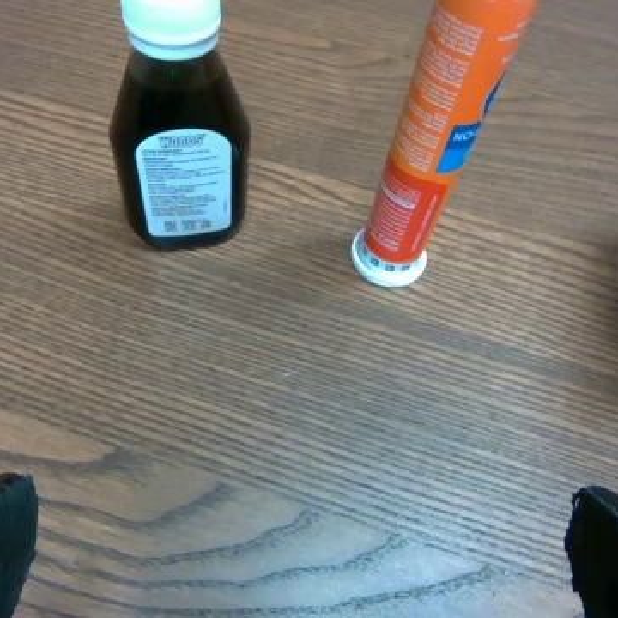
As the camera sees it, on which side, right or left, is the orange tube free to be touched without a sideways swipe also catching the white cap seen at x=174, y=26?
right
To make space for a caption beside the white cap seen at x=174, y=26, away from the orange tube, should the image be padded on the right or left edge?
left
